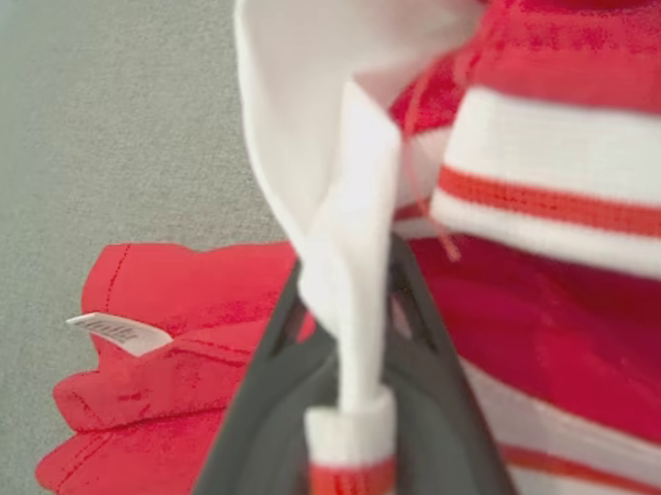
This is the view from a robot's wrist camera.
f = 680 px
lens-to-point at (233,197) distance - 30.4 cm.
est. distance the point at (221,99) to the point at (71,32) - 23.8 cm.
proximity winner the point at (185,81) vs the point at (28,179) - The point at (185,81).
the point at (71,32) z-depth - 50.8 cm.
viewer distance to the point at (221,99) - 34.2 cm.
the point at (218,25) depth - 37.1 cm.
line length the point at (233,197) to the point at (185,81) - 10.2 cm.
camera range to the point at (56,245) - 39.5 cm.
